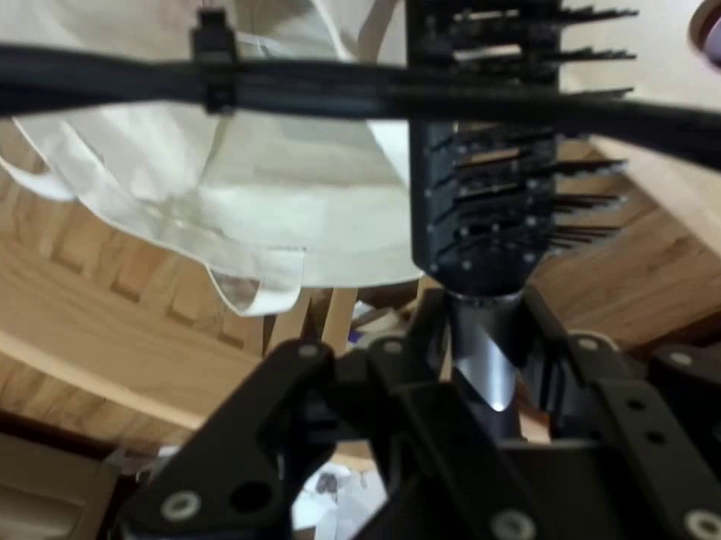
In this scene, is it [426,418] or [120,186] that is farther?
[120,186]

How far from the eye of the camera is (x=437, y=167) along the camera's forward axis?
13.5 centimetres

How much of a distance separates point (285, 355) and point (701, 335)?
1.97 metres

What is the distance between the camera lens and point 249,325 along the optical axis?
1.575 feet

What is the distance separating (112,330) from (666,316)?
172.8cm

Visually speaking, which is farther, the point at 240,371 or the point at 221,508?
the point at 240,371

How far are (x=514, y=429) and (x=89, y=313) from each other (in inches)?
13.72

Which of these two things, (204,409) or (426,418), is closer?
(426,418)

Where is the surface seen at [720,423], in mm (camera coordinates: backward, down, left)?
(-111, 32, -74)

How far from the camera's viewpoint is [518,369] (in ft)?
0.51

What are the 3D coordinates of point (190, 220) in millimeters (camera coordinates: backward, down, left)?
(-418, -37, 127)

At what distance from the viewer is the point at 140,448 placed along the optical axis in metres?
3.04

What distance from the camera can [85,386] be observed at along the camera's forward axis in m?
0.41

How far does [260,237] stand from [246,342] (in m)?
0.10

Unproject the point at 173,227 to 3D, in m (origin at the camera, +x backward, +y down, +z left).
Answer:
(-0.425, -0.032, 0.142)

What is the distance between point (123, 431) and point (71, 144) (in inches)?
112.54

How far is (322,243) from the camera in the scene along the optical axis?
421 mm

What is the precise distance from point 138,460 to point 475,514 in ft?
11.42

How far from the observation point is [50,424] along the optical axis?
2836 mm

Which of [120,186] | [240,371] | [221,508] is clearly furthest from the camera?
[240,371]

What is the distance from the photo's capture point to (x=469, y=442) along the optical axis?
89 mm

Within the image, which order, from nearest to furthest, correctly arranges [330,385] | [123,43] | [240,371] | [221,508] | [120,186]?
[221,508] < [330,385] < [123,43] < [120,186] < [240,371]

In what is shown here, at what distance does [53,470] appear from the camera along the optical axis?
2.92 metres
